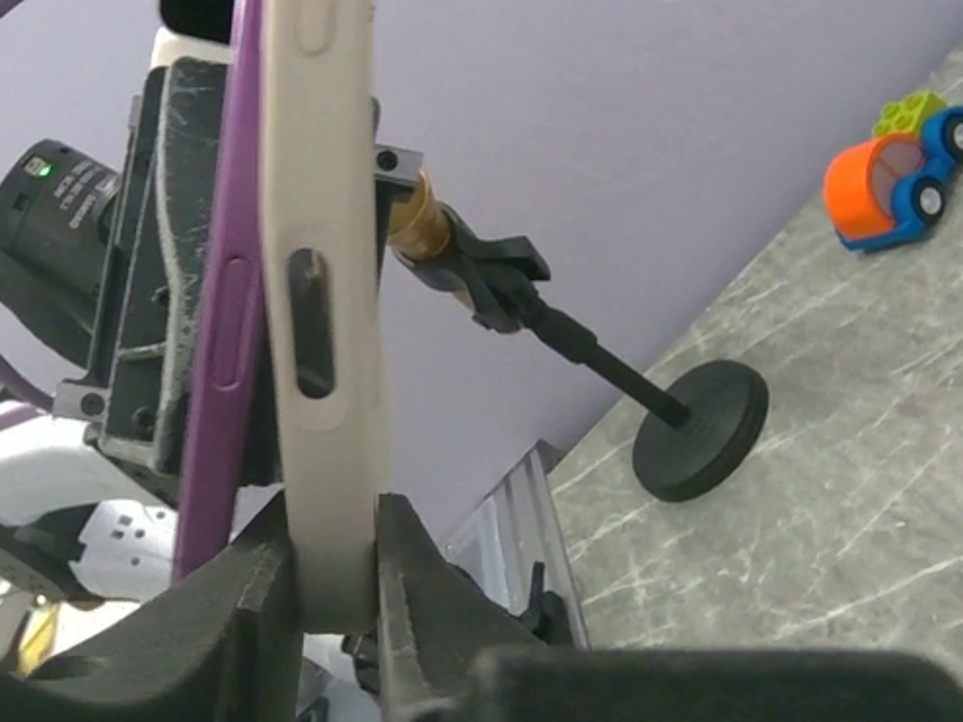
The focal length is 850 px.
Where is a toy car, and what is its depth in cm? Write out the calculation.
Pixel: (888, 178)
Edges: (887, 134), (927, 231)
Size in the image = √((927 − 887)² + (231 − 134)²) = 105 px
Actual size ≈ 6.4 cm
Distance = focal length × actual size ÷ size in the image = 850 × 6.4 ÷ 105 = 51.8 cm
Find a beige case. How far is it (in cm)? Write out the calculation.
Pixel: (320, 226)
Edges: (268, 287), (377, 284)
Size in the image = √((377 − 268)² + (287 − 284)²) = 109 px
Actual size ≈ 1.5 cm
Distance = focal length × actual size ÷ size in the image = 850 × 1.5 ÷ 109 = 11.7 cm
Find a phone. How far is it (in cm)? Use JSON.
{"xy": [234, 298], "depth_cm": 12.0}
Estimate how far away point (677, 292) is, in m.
0.715
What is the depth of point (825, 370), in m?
0.519
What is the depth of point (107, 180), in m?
0.293
